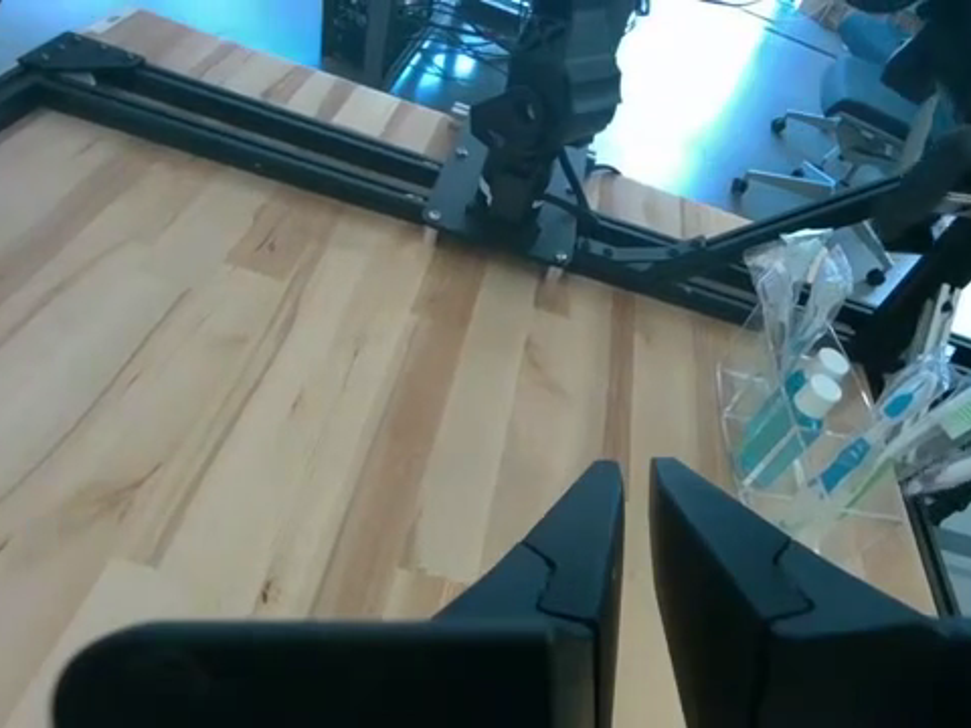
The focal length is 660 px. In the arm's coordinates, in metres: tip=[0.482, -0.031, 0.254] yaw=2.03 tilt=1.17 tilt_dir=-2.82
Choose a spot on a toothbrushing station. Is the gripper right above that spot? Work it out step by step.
Toothbrushing station: pixel (830, 385)
Going straight down, the gripper lands: below the picture
Error right in the picture ~ 0.207 m
Error up in the picture ~ 0.231 m
Picture right, in the arm's axes = (cos(yaw), sin(yaw)) = (cos(2.03), sin(2.03)) = (-0.443, 0.896)
Picture up, in the arm's axes = (-sin(yaw), cos(yaw)) = (-0.896, -0.443)
Move = error right * picture right + error up * picture up = 0.207 * (-0.443, 0.896) + 0.231 * (-0.896, -0.443) = (-0.299, 0.083) m
Target = tip + move = (0.482, -0.031) + (-0.299, 0.083) = (0.183, 0.052) m
Length of the move = sqrt((-0.299)**2 + 0.083**2) = 0.310 m
Lined up (within 0.02 m)? 0.310 >= 0.02, so no
